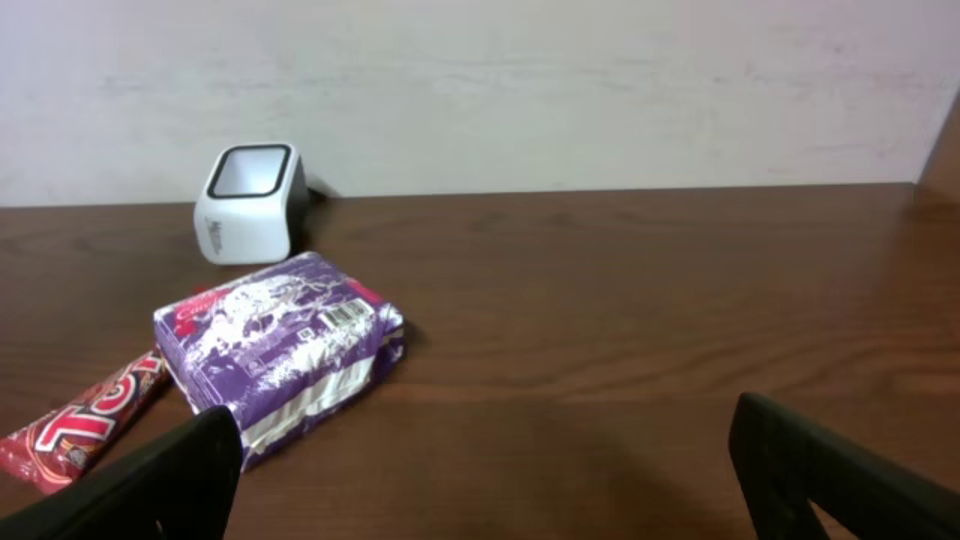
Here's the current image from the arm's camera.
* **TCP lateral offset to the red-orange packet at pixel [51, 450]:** left: 24cm
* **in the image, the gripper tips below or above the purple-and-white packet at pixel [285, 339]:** below
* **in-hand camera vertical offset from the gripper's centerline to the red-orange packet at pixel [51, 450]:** down: 13cm
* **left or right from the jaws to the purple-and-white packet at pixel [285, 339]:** left
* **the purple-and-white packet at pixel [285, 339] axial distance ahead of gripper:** 17cm
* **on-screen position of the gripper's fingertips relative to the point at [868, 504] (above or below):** above
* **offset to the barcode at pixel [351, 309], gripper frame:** left: 8cm, down: 8cm and forward: 20cm
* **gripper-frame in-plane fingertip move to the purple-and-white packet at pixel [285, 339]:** left: 11cm and down: 8cm
